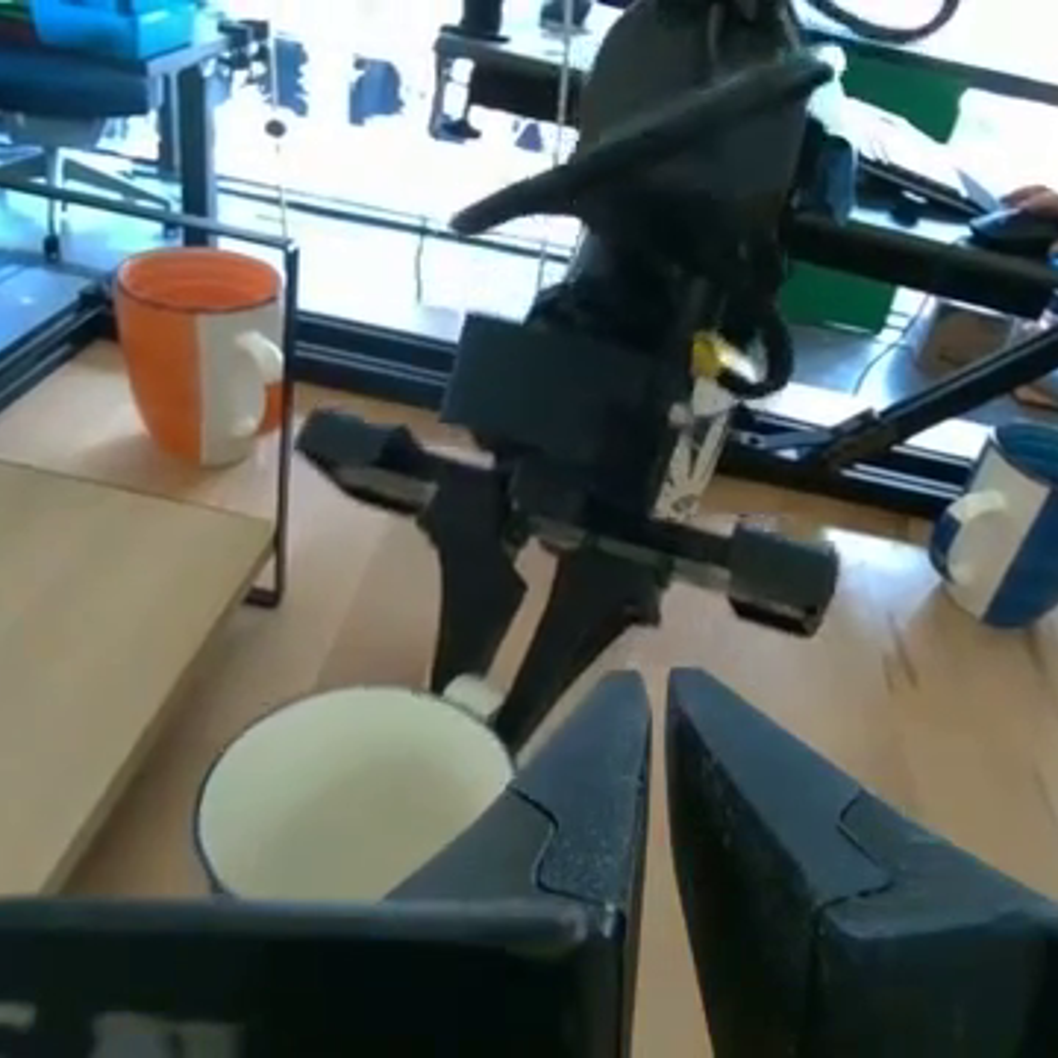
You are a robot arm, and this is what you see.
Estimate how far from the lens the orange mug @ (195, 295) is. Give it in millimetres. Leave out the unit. 506
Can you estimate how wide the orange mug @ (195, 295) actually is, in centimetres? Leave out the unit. 8.4
